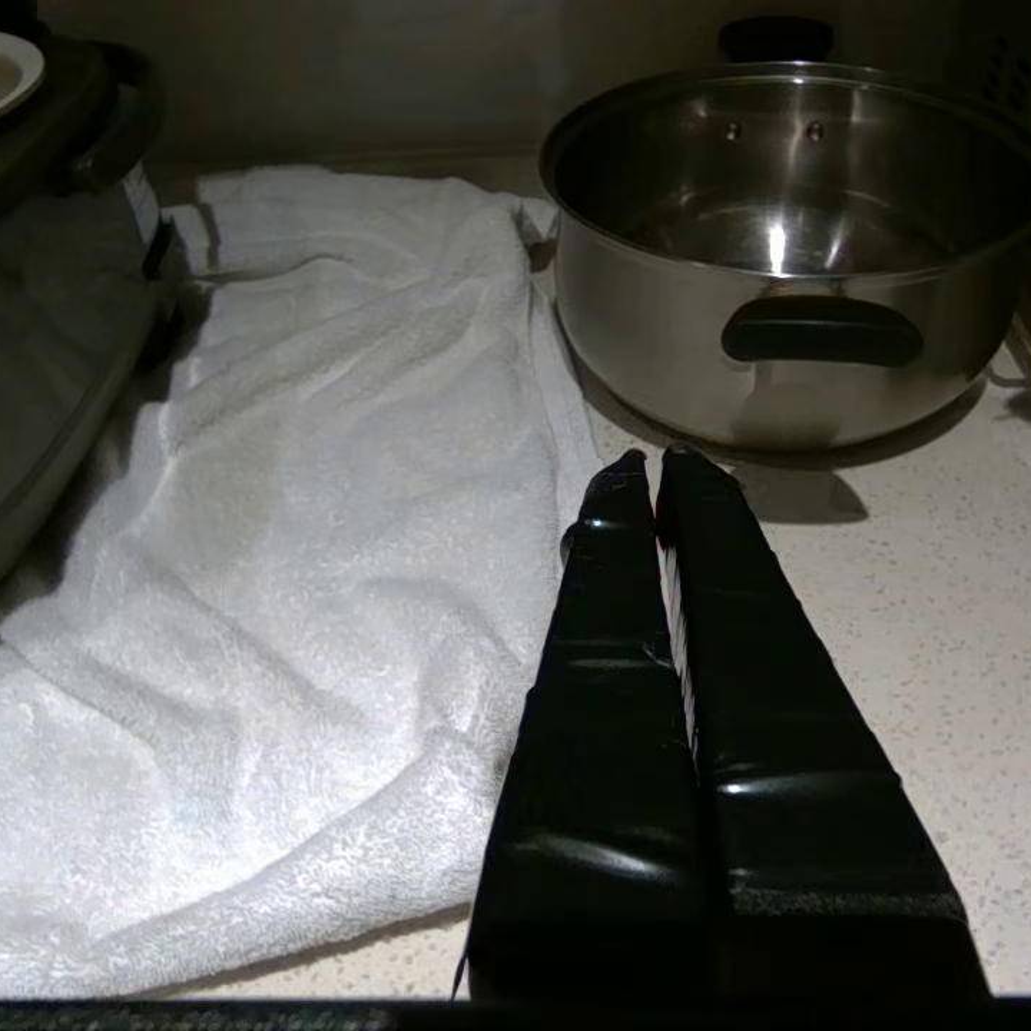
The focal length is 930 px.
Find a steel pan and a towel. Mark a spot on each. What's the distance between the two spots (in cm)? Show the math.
Steel pan: at (796, 236), depth ≈ 55.7 cm
Towel: at (302, 474), depth ≈ 46.0 cm
Gap across the image ≈ 30.4 cm
Depth gap = 55.7 - 46.0 = 9.7 cm
Straight-line distance = sqrt(gap across the image^2 + depth gap^2) = sqrt(30.4^2 + 9.7^2) = 31.9 cm
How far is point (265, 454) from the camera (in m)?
0.470
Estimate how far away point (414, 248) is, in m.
0.595
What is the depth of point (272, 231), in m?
0.604
